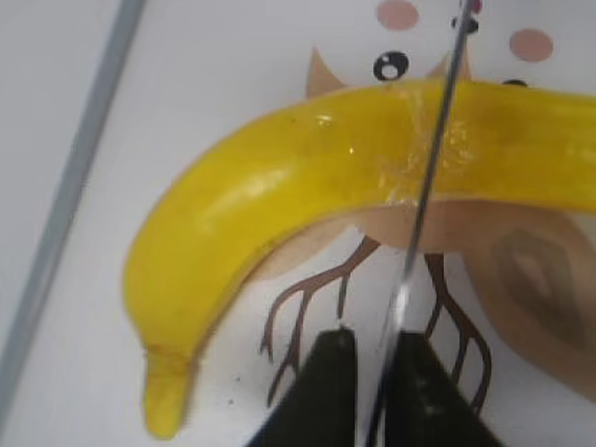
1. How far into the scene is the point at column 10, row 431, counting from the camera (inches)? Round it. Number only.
9
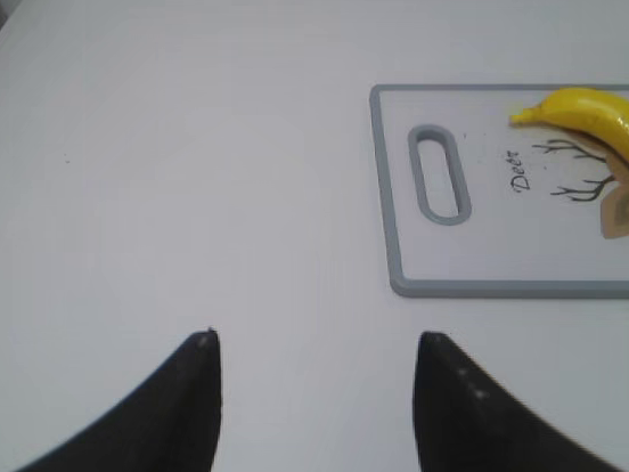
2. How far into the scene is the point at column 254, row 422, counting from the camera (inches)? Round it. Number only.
13
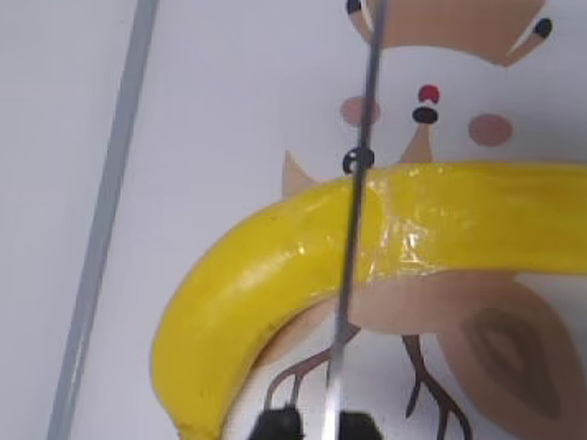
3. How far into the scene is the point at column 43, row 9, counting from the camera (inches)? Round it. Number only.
12
